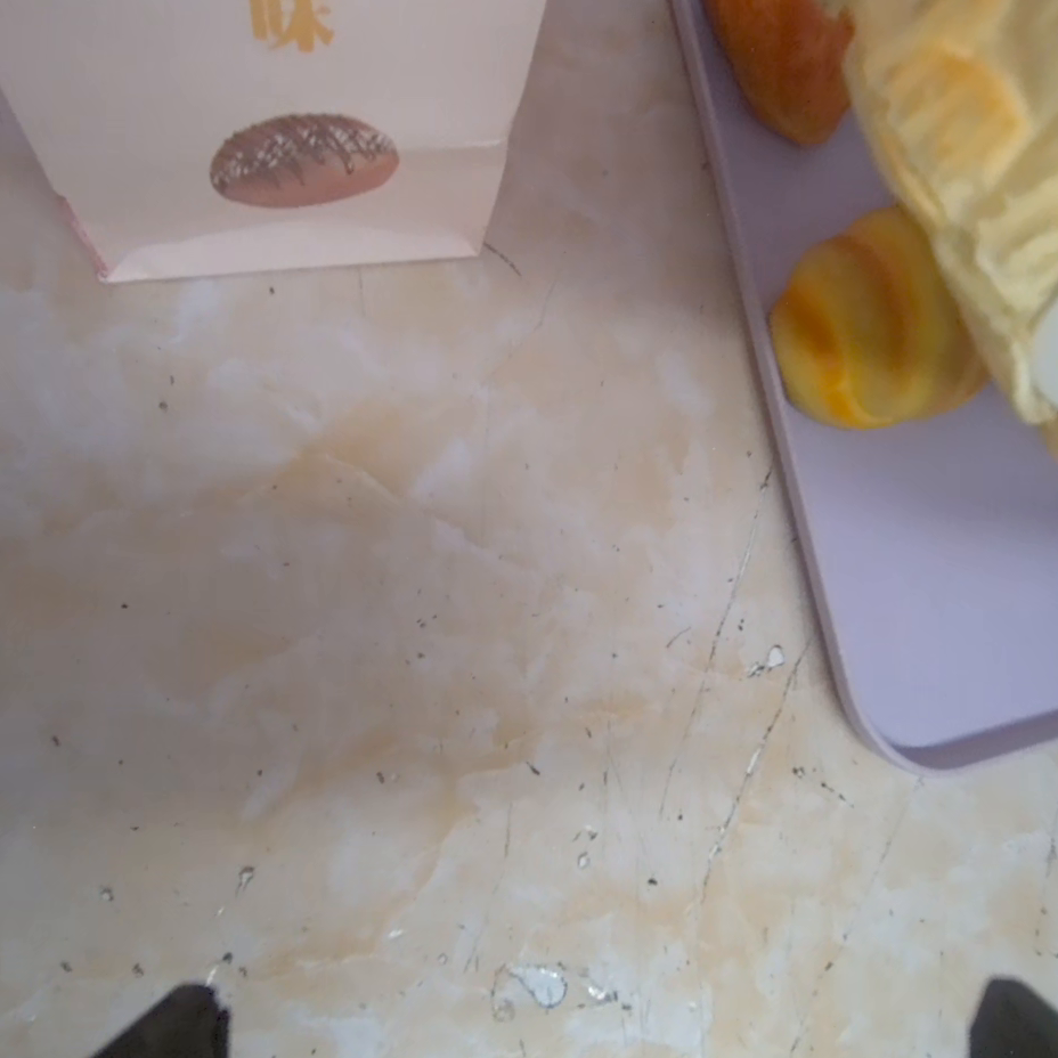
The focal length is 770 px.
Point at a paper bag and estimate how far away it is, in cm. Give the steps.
Location: (258, 92)
Edges: (6, 99), (520, 99)
Span in the image = 520 - 6 = 514 px
Physical span ≈ 10.3 cm
Depth = focal length · physical span / span in the image = 770 · 10.3 / 514 = 15.4 cm
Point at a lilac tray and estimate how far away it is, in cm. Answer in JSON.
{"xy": [1027, 603], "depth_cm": 28.9}
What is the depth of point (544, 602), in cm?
23.6
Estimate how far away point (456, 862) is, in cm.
21.5
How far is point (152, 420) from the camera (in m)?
0.21
